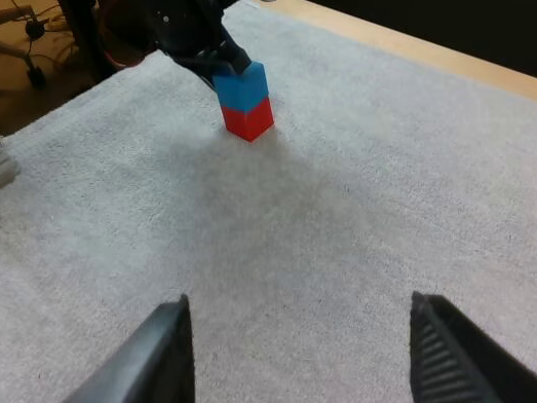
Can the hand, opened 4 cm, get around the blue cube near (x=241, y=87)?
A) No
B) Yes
A) No
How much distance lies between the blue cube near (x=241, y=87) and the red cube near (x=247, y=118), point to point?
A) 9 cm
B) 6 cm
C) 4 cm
C) 4 cm
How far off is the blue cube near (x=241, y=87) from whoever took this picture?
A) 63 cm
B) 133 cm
A) 63 cm
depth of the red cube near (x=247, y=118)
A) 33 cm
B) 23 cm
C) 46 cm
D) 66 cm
D) 66 cm
